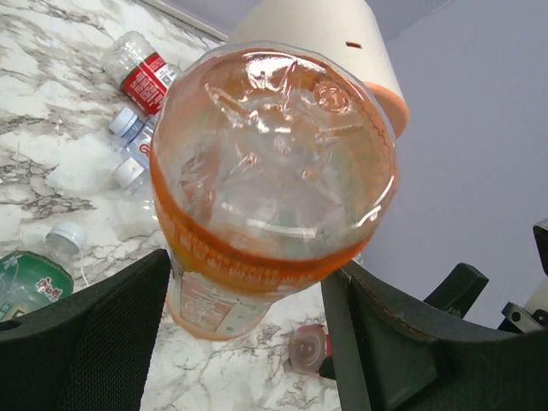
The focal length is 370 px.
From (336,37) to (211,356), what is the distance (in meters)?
0.408

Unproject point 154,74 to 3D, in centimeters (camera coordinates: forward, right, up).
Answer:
(44.4, -14.4, 15.8)

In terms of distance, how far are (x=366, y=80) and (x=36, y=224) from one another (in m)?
0.379

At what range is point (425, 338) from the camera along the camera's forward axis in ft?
0.201

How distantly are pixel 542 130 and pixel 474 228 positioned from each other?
0.646 feet

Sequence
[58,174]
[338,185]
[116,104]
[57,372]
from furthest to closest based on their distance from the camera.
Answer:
[116,104] → [58,174] → [338,185] → [57,372]

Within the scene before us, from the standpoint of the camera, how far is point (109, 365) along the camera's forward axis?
0.294 feet

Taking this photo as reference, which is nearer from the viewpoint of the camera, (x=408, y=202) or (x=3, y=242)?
(x=3, y=242)

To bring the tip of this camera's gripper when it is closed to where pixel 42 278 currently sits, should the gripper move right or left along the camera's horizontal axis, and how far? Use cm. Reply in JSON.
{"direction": "left", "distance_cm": 16.6}

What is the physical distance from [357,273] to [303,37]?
0.399 meters

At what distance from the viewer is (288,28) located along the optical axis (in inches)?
17.97

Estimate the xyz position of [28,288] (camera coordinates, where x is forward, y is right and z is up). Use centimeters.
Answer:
(26.9, -18.4, -6.2)

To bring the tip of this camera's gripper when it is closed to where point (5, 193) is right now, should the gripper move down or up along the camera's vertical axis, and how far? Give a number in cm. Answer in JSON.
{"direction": "up", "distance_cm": 3.2}

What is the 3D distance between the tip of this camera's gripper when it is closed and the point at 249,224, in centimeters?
6.3

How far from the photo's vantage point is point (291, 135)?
0.319 feet

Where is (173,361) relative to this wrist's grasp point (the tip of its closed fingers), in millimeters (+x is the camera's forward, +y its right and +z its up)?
(254, -99, -152)

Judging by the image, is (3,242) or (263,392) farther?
(263,392)

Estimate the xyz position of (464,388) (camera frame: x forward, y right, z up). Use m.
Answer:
(0.053, 0.027, -0.026)

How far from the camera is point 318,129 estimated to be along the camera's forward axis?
0.326 ft

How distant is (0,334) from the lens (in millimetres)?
66

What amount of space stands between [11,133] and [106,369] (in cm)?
36.2

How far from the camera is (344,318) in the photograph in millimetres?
110

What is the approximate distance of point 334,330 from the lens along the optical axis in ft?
0.411

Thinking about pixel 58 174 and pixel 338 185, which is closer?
pixel 338 185

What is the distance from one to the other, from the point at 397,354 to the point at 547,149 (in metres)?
0.725

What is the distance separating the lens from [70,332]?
2.83 inches

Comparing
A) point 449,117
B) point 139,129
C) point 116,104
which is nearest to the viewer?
point 139,129
